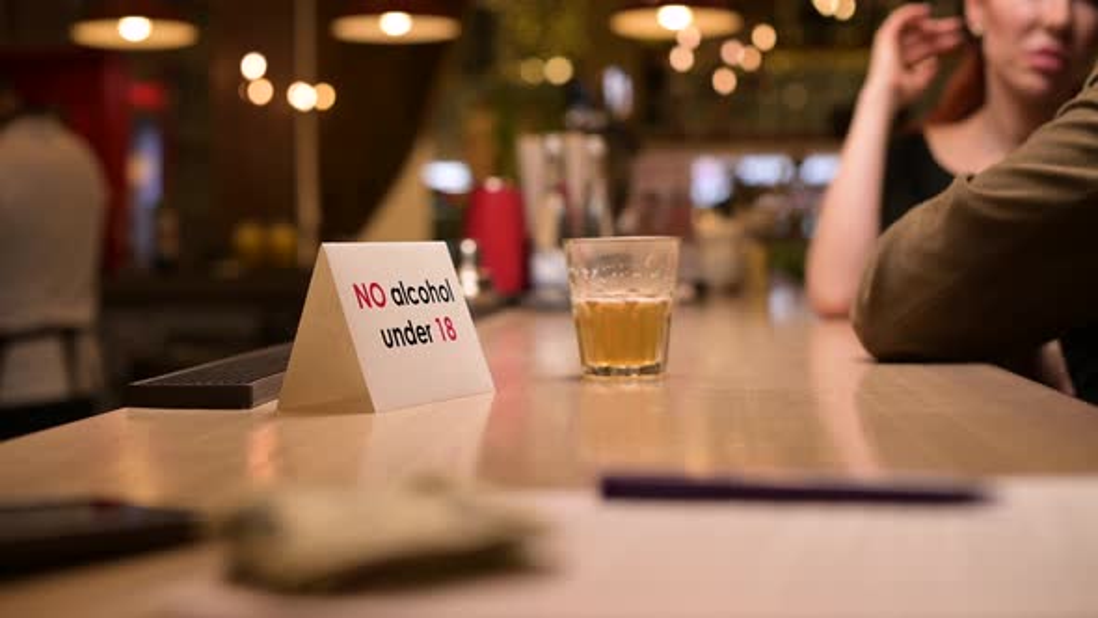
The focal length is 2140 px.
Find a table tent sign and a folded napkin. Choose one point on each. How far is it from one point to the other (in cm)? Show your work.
Table tent sign: at (384, 332), depth ≈ 117.2 cm
Folded napkin: at (374, 535), depth ≈ 75.3 cm
Offset in the image plane ≈ 7.3 cm
Depth offset = 117.2 - 75.3 = 41.9 cm
Distance = √(offset in the image plane² + depth offset²) = √(7.3² + 41.9²) = 42.5 cm
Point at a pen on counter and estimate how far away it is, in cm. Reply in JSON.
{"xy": [786, 490], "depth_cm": 83.6}
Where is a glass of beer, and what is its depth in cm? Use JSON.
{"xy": [622, 302], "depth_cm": 131.9}
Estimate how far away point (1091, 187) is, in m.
1.277
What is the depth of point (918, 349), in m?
1.430
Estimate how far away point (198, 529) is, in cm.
84.7
